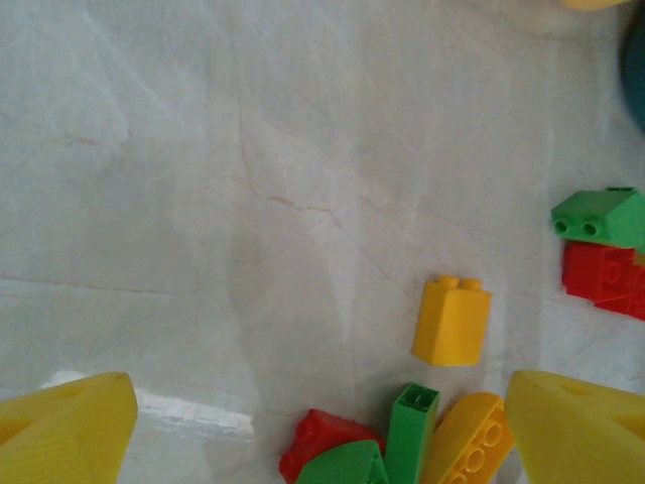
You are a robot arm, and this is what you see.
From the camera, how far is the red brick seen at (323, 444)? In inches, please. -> Close to 6.6in.
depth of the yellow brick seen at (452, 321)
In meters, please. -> Its depth is about 0.189m.
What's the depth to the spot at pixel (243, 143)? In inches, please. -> 6.0in or so.
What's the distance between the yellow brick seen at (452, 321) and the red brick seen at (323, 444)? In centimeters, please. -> Best guess: 8.2cm.
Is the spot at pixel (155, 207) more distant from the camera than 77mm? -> Yes.
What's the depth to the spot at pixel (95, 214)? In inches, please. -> Somewhere near 5.3in.
